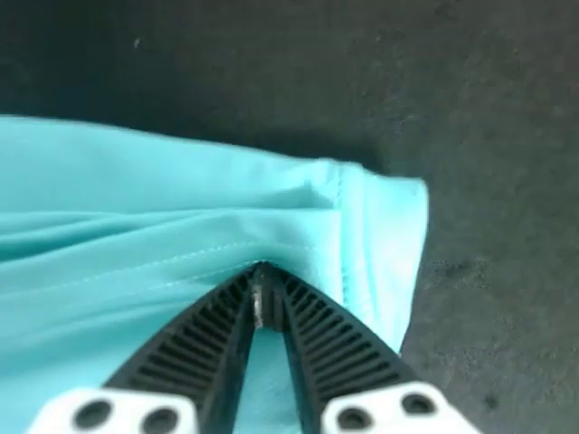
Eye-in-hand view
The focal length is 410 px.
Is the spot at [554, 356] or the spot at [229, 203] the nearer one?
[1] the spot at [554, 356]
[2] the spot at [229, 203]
[2]
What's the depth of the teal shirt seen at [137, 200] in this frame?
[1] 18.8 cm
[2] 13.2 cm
[2]
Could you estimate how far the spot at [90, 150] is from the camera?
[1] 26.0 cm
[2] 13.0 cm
[2]
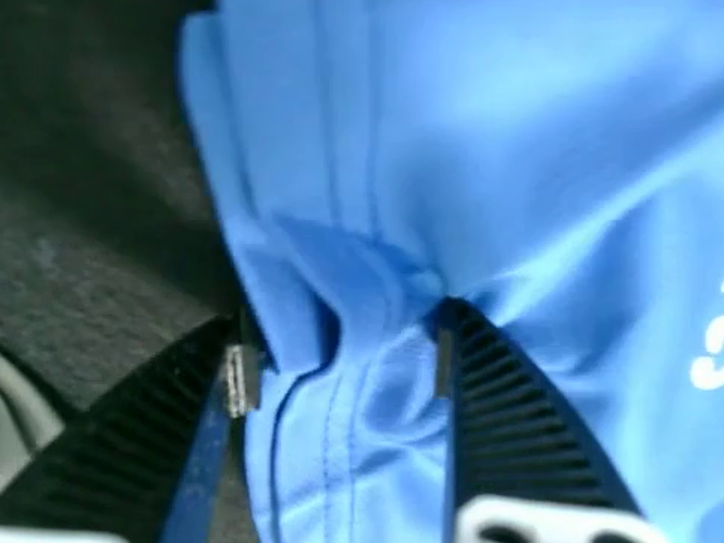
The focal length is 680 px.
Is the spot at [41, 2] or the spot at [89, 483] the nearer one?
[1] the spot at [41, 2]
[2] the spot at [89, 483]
[2]
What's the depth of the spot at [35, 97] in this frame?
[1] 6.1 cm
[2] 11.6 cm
[2]
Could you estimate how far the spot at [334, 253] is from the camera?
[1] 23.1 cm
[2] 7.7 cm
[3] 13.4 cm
[3]
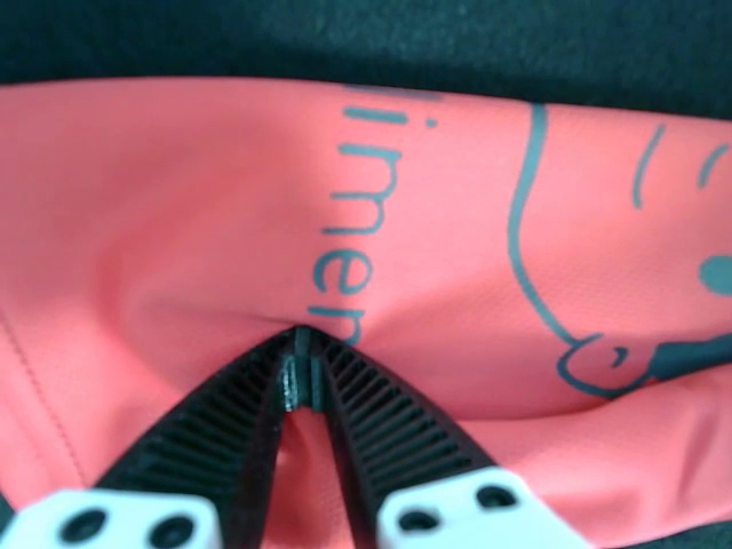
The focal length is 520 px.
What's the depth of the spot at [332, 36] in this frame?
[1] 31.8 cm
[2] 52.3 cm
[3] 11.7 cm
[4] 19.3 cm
[3]
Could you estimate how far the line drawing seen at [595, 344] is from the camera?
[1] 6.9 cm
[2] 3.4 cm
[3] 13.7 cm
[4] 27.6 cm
[3]
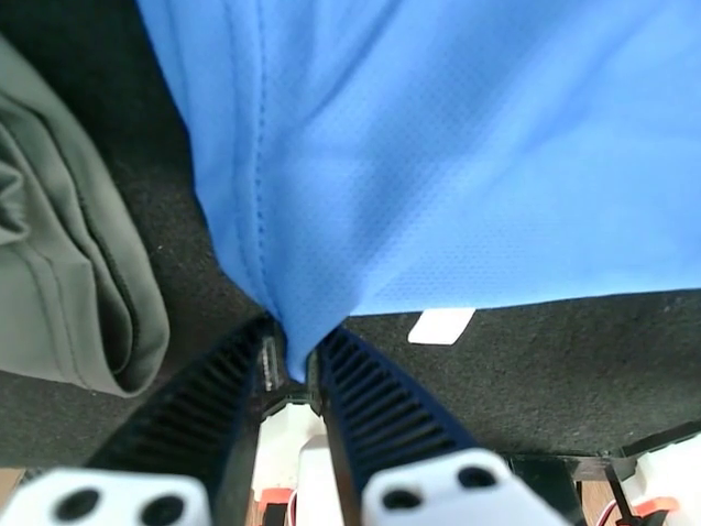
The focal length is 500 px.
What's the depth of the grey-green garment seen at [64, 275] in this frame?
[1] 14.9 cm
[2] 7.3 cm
[1]
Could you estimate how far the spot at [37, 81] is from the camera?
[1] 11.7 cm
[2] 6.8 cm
[1]
